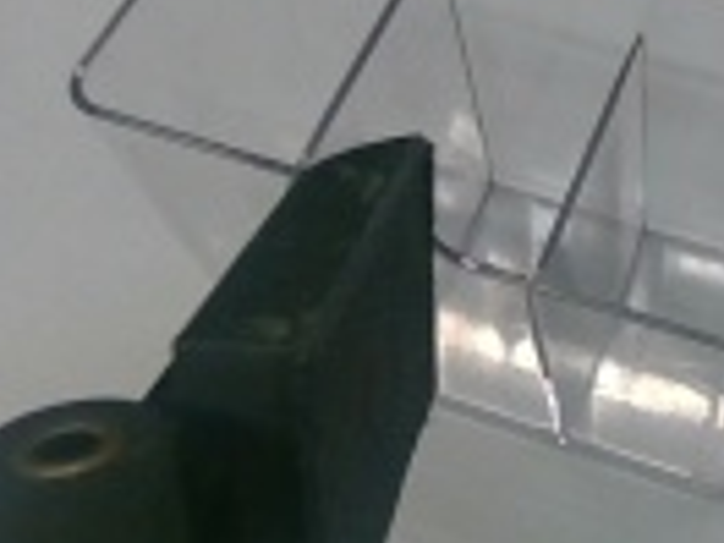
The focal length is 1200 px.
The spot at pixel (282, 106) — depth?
Relative to the camera, the spot at pixel (282, 106) sits at a depth of 27 cm.
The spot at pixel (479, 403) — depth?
Relative to the camera, the spot at pixel (479, 403) sits at a depth of 27 cm.
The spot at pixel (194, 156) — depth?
Relative to the camera, the spot at pixel (194, 156) sits at a depth of 21 cm.
